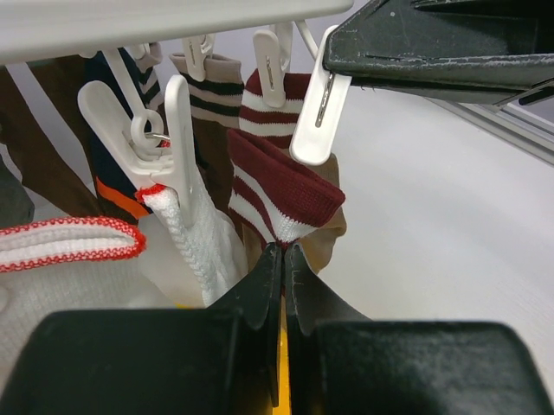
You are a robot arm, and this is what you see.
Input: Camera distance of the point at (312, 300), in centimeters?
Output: 8.4 centimeters
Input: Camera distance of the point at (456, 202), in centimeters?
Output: 54.3 centimeters
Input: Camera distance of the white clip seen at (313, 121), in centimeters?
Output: 13.3 centimeters
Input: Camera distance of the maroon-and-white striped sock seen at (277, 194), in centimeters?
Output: 14.3 centimeters
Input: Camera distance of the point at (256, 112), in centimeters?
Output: 18.0 centimeters
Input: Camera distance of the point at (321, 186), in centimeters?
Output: 13.1 centimeters
